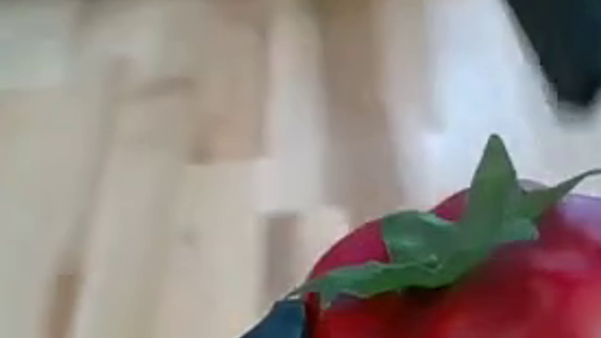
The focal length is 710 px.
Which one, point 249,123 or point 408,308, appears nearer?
point 408,308

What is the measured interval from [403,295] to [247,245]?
282 millimetres

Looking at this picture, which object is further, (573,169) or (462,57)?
(462,57)

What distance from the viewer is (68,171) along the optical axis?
0.425 m

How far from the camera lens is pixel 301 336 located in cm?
9.2

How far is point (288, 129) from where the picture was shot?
16.51 inches

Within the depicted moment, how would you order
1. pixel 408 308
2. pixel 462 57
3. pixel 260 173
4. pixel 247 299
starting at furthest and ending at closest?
pixel 462 57
pixel 260 173
pixel 247 299
pixel 408 308

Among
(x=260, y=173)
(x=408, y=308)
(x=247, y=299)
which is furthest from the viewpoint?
(x=260, y=173)

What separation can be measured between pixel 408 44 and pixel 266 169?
0.414ft

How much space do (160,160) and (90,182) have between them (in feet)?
0.124

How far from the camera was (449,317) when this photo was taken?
8.5cm

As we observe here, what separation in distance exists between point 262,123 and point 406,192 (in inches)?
3.90

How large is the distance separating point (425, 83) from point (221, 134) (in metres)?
0.123

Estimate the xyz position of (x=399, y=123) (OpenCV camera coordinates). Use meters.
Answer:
(0.058, -0.026, 0.408)

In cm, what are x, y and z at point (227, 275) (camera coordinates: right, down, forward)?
(-3.4, 5.3, 36.1)

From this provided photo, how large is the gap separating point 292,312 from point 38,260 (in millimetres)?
315

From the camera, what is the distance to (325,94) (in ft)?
1.423

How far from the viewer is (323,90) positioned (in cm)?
43.6

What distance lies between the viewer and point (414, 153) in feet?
1.285

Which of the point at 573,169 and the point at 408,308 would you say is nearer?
the point at 408,308

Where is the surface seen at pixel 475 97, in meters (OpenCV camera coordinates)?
(0.104, -0.043, 0.413)

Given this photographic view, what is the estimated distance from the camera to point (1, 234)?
1.317 feet

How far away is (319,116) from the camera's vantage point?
0.422 m
